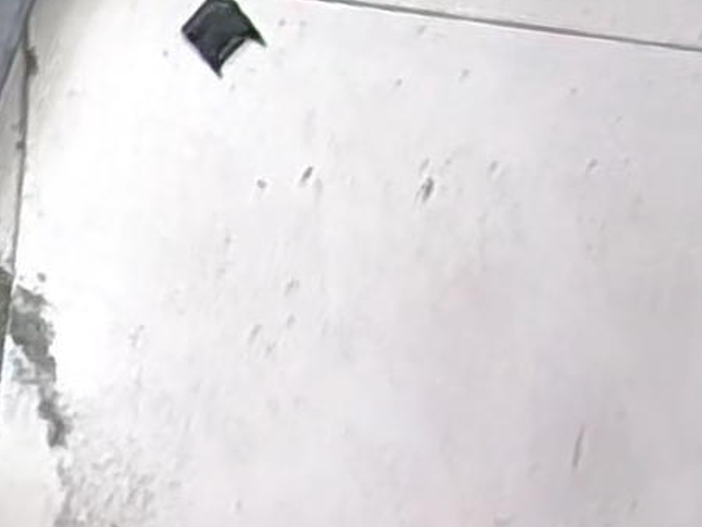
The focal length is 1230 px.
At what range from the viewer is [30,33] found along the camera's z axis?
34.4 centimetres

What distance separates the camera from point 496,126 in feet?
1.220

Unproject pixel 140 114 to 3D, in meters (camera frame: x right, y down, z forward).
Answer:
(-0.061, -0.043, 0.354)

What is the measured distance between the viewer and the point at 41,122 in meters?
0.349

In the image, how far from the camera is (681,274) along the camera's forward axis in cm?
38.6

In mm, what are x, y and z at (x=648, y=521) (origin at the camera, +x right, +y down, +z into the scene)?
(95, 82, 393)

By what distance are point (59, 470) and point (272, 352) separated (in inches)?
2.81

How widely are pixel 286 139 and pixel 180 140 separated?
0.102 ft

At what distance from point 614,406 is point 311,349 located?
0.322 feet

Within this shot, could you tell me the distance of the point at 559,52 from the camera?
373 millimetres

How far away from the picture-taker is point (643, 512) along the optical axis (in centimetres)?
39.3

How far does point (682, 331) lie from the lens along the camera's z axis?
0.387 metres

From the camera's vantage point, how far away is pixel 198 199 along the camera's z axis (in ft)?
1.180

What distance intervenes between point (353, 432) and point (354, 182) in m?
0.076

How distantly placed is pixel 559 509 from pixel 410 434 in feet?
0.177

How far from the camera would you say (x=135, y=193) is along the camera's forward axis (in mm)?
357

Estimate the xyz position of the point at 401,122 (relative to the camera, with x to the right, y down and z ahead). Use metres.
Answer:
(0.015, -0.042, 0.367)

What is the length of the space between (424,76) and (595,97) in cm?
5.4
